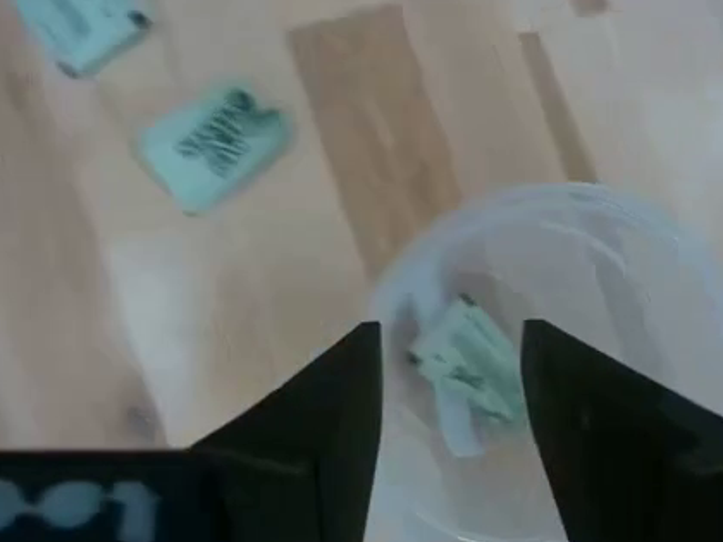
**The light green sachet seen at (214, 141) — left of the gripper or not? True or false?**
true

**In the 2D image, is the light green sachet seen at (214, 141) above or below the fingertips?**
above

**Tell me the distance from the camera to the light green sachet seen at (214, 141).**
20.2 centimetres

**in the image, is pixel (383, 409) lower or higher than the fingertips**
lower

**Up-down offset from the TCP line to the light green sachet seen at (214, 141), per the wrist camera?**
2.3 centimetres up

